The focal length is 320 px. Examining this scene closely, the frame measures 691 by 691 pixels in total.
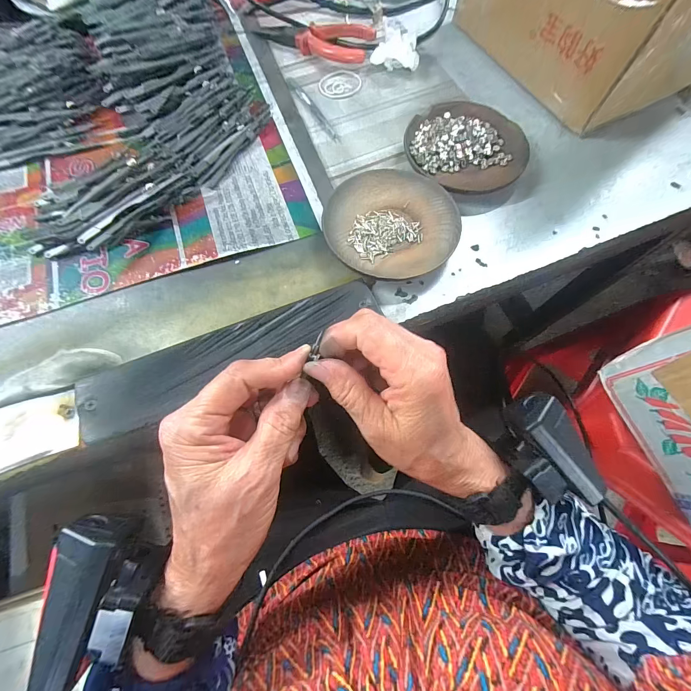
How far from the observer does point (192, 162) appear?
11.94 inches

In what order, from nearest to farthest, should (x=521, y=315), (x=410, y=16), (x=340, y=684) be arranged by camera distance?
(x=340, y=684) → (x=410, y=16) → (x=521, y=315)

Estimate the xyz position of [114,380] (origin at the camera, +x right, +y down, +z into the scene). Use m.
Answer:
(-0.168, 0.025, 0.234)

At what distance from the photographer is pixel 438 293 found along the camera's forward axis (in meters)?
0.271

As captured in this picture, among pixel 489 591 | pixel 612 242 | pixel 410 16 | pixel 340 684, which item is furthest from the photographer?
pixel 410 16

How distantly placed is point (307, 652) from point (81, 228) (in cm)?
36.2

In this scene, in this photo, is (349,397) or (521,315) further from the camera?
(521,315)

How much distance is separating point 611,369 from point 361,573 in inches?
13.65

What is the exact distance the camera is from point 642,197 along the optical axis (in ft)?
1.020

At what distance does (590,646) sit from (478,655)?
0.382 feet

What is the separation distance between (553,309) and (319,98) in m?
0.580

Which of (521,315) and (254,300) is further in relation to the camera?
(521,315)

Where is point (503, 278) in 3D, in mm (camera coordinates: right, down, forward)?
(135, -57, 274)

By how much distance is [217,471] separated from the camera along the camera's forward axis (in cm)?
15.4

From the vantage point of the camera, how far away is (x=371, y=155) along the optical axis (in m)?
0.327

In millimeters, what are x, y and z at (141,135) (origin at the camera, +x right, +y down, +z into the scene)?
(-203, -209, 321)

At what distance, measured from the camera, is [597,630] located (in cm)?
21.1

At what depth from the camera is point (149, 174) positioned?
0.286 m

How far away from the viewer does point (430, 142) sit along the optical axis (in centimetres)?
30.7

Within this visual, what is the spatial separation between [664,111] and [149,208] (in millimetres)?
538

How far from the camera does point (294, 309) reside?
0.829 ft

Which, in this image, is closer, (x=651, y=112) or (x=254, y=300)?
(x=254, y=300)

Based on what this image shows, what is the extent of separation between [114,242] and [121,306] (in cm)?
5.5
